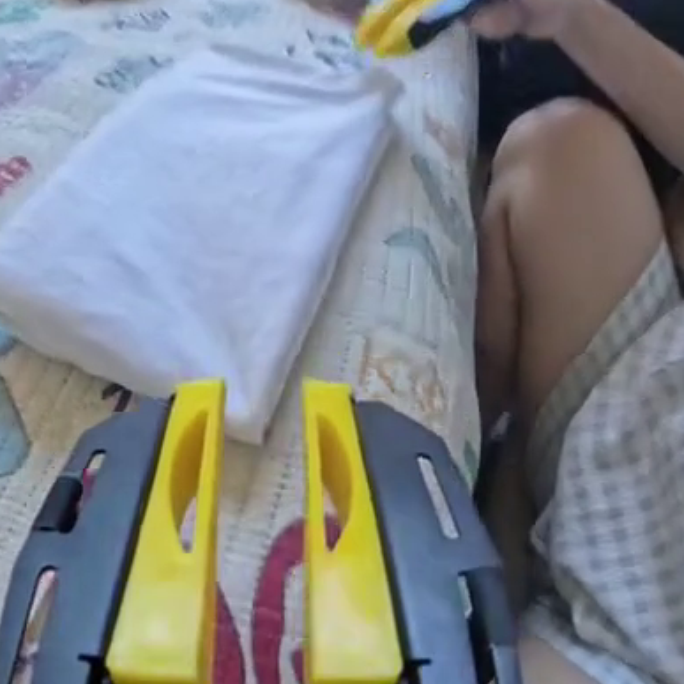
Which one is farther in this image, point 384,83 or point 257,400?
point 384,83

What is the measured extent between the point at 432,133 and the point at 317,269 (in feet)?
0.729

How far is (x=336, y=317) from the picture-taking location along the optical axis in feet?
0.921

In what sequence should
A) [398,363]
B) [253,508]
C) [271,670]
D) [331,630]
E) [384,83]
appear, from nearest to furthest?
[331,630] → [271,670] → [253,508] → [398,363] → [384,83]

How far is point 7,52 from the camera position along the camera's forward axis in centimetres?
42.0

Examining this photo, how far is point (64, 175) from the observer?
27.3 centimetres

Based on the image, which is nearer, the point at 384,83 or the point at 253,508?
the point at 253,508

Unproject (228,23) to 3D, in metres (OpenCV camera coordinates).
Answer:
(-0.115, -0.364, 0.491)

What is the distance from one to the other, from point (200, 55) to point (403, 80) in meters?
0.196

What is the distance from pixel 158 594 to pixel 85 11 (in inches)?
27.07

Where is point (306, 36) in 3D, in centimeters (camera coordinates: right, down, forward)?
(-2.8, -33.8, 49.2)

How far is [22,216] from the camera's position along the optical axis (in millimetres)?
249

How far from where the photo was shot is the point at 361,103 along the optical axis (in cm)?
40.0

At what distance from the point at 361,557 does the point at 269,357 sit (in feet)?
0.571

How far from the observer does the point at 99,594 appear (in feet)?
0.205

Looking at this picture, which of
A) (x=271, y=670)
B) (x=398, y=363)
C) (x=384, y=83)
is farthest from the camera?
(x=384, y=83)

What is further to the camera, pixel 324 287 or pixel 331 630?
pixel 324 287

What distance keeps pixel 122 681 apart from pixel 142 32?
0.597 m

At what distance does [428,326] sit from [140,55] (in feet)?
1.312

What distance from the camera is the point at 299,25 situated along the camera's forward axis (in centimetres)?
50.8

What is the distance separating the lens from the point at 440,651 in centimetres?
6.3

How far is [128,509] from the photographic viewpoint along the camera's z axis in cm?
7.7

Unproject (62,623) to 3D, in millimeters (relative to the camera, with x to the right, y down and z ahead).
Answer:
(-40, 41, 57)
